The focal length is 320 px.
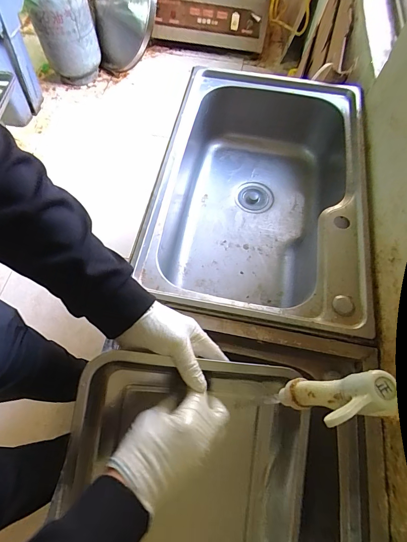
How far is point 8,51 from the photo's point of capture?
151.2cm

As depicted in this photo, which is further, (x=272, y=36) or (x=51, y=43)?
(x=272, y=36)

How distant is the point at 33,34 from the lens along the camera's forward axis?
80.15 inches

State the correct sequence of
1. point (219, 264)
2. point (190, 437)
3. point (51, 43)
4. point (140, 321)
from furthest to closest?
1. point (51, 43)
2. point (219, 264)
3. point (140, 321)
4. point (190, 437)

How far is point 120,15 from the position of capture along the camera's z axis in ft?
6.121

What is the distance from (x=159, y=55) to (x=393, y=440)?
2466mm

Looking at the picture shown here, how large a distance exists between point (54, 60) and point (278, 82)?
166.2 cm

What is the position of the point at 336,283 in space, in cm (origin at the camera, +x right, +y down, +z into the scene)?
(24.3, 2.4, 59.4)

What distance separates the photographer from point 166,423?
34.6 centimetres

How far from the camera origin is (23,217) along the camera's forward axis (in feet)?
1.046

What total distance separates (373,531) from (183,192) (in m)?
0.797

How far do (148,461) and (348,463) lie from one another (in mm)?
355

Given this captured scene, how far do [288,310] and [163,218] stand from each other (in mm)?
306

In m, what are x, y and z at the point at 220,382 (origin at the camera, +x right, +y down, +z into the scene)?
(0.024, 0.155, 0.450)

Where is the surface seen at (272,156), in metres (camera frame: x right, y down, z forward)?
(0.208, -0.343, 0.971)

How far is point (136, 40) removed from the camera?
6.142 ft

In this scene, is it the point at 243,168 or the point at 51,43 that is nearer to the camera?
the point at 243,168

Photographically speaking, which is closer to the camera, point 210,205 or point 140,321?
point 140,321

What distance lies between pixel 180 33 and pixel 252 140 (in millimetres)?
1624

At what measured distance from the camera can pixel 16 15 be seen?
1392 mm

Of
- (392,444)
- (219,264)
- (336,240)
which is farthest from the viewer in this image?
(219,264)

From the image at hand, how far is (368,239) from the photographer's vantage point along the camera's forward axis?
2.105ft

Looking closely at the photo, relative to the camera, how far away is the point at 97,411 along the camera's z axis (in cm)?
40.5
